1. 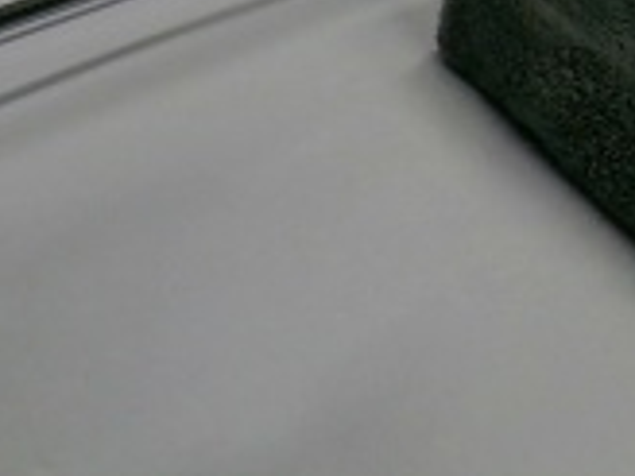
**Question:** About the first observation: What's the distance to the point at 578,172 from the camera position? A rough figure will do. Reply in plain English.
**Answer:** The scene depth at the point at 578,172 is 21 cm.

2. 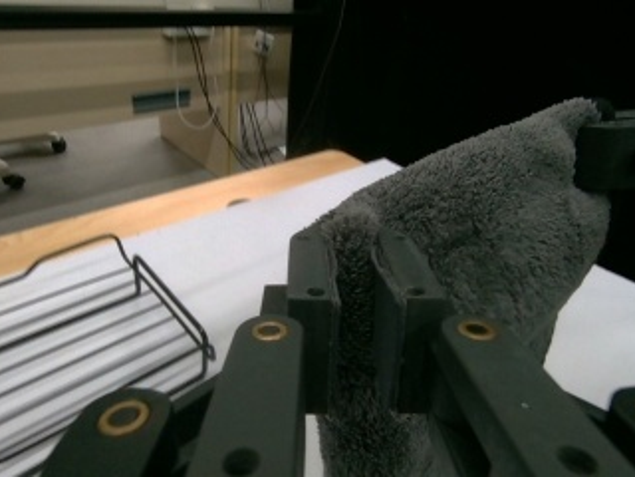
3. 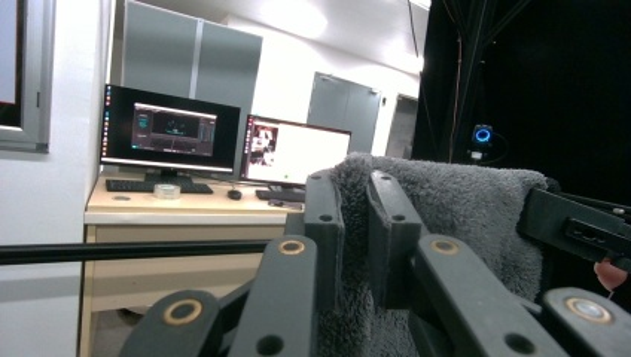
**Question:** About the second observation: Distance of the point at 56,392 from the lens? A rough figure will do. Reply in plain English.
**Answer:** From where the picture was taken, the point at 56,392 is about 28 cm away.

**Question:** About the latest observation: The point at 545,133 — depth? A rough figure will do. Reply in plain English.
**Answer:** The point at 545,133 is at a depth of 124 cm.

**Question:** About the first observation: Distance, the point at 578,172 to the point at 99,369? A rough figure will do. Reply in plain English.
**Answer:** In the real scene, the point at 578,172 and the point at 99,369 are separated by 12 cm, point to point.

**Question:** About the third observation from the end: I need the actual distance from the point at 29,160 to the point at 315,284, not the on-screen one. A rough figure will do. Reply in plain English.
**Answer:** distance from the point at 29,160 to the point at 315,284 is roughly 7 cm

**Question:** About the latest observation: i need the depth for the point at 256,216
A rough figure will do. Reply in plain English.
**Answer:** Along the camera's viewing axis, the point at 256,216 is 139 cm out.

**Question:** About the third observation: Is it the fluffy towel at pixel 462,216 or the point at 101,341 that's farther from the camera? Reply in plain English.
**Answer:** Of the two, the fluffy towel at pixel 462,216 and the point at 101,341, the farther is the point at 101,341.

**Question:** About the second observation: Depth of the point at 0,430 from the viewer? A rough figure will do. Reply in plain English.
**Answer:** The depth of the point at 0,430 is 26 cm.

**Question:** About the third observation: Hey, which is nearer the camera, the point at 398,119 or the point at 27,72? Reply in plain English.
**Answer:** Depth-wise, of the point at 398,119 and the point at 27,72, the nearer is the point at 27,72.

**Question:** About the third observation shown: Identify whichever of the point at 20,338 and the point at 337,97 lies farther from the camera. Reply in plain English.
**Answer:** From the camera's viewpoint, the farther of the point at 20,338 and the point at 337,97 is the point at 337,97.

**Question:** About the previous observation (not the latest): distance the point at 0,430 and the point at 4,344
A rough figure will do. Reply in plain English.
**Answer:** Between the point at 0,430 and the point at 4,344, the distance is 7 cm.

